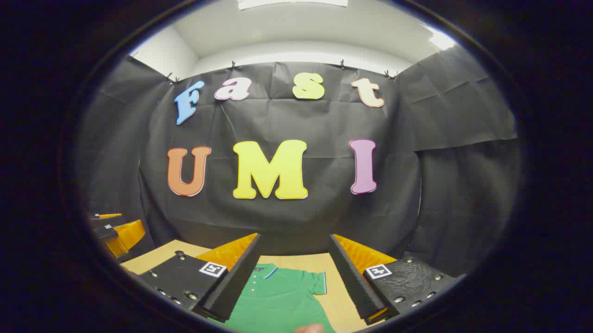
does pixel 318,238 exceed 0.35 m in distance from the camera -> Yes.
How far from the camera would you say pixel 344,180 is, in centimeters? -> Approx. 71.5 cm.
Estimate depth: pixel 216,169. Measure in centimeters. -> Approx. 69.2 cm.
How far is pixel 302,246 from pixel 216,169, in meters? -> Approx. 0.633 m.
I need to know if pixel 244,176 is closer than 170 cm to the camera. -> Yes.
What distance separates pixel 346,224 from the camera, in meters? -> Approx. 0.712 m.
